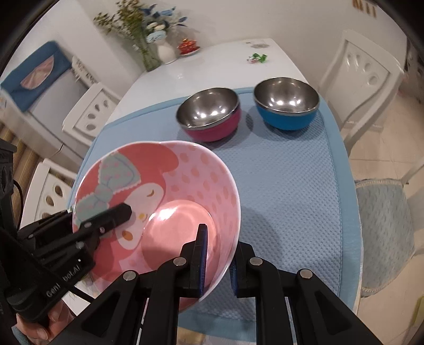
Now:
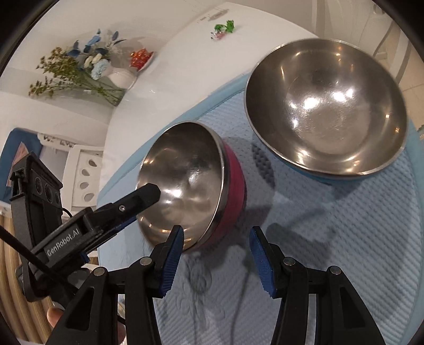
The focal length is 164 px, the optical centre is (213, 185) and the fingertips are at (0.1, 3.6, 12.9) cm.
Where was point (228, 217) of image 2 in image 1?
[223, 127]
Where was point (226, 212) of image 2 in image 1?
[224, 123]
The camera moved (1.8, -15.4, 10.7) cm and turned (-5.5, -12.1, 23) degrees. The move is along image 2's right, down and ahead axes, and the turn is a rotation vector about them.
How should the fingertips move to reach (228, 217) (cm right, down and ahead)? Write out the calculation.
Match in image 1: (223, 127)
Lens distortion: too large to triangulate
Estimated depth ≈ 11.8 cm
Right of the camera = (x − centre x) × depth ÷ focal length = (228 − 213) × 11.8 ÷ 164 = 1.1 cm
Down from the camera = (y − centre y) × depth ÷ focal length = (217 − 185) × 11.8 ÷ 164 = 2.3 cm
From the fingertips = (right, down, depth) − fingertips = (1.1, 2.3, 11.8) − (0.1, 3.6, 12.9) = (1.0, -1.3, -1.1) cm
Would the fingertips close on that exact spot? maybe
